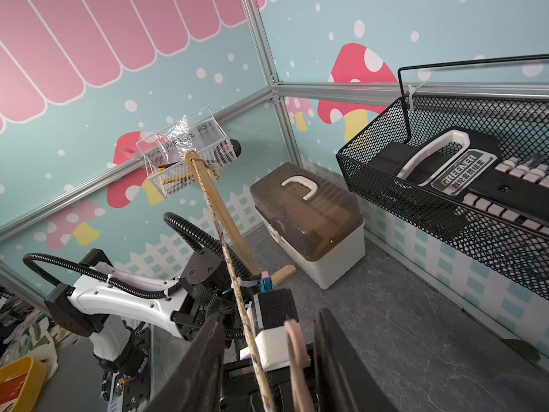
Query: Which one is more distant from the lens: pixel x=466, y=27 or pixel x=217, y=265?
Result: pixel x=466, y=27
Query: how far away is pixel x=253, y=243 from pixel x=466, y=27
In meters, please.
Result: about 0.749 metres
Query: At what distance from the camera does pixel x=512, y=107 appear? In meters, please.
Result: about 0.276 metres
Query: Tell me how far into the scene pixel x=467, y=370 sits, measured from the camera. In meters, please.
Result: about 0.446 metres
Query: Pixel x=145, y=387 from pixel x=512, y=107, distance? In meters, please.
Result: about 0.889 metres
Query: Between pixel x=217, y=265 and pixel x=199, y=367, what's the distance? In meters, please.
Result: about 0.195 metres
